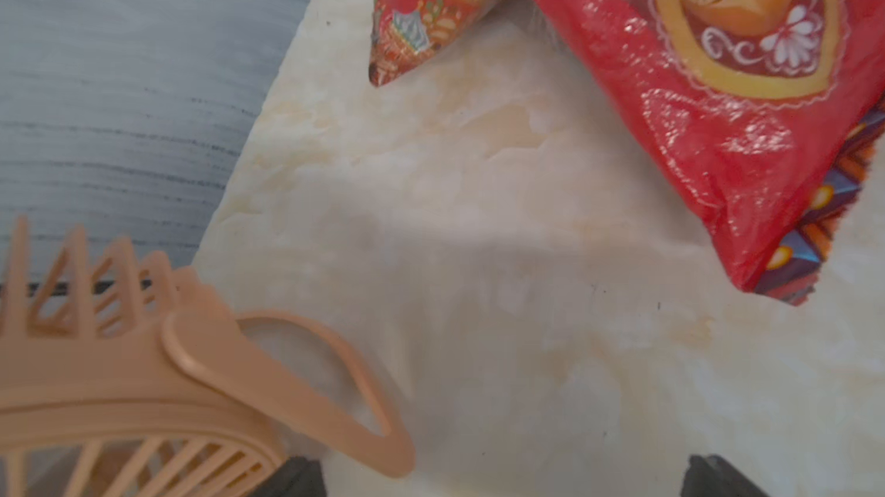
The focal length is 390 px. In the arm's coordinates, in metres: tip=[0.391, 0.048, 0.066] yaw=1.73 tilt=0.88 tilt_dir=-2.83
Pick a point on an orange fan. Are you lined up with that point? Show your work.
Orange fan: pixel (67, 388)
Spot straight below the gripper: (510, 438)
Gap right in the image: about -0.069 m
Gap up in the image: about 0.013 m
Image right, in the arm's axes = (cos(yaw), sin(yaw)) = (cos(1.73), sin(1.73)) = (-0.159, 0.987)
Image up, in the arm's axes = (-sin(yaw), cos(yaw)) = (-0.987, -0.159)
Move = gap right * image right + gap up * image up = -0.069 * (-0.159, 0.987) + 0.013 * (-0.987, -0.159) = (-0.002, -0.070) m
Goal = tip + move = (0.391, 0.048) + (-0.002, -0.070) = (0.389, -0.022) m
Distance to move = sqrt((-0.002)^2 + (-0.070)^2) = 0.070 m
Lined up (within 0.02 m)? 0.070 >= 0.02, so no
